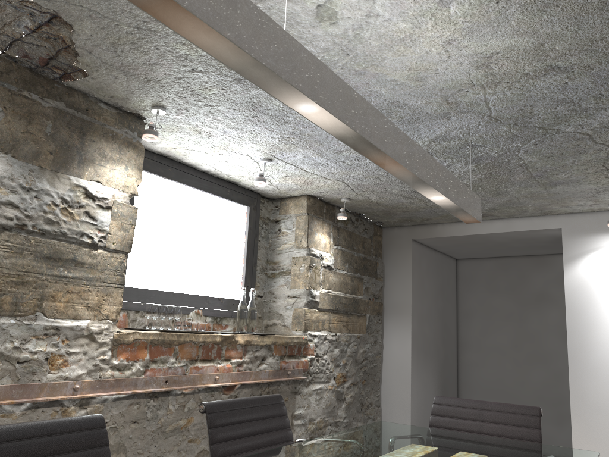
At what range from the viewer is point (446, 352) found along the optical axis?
18.4 ft

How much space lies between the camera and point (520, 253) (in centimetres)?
558

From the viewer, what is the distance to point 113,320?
2517mm

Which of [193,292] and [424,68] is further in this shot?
[193,292]

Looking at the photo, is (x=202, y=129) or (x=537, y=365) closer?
(x=202, y=129)

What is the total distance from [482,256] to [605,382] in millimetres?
2097

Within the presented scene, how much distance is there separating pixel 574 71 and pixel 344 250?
2642 millimetres

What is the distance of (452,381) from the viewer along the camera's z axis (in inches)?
225

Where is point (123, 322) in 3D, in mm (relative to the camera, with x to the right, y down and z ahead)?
(-1024, 533, 2983)

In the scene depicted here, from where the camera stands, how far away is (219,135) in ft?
9.62

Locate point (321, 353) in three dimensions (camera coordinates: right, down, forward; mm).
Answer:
(130, 953, 4032)

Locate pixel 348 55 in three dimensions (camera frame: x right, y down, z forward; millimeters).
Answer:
(170, -664, 2026)

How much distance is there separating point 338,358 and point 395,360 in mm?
869

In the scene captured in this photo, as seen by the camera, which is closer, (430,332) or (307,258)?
(307,258)

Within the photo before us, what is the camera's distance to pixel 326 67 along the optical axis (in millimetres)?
1283

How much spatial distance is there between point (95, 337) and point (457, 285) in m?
4.55

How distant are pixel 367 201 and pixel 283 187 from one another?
0.73 m

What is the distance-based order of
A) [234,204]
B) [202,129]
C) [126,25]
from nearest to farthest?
[126,25] < [202,129] < [234,204]

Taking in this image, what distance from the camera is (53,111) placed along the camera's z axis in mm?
2324

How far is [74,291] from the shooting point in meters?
2.35

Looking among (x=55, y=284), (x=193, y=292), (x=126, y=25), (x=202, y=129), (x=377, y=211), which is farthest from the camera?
(x=377, y=211)

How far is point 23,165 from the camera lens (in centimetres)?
220

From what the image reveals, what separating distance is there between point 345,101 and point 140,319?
2222 millimetres
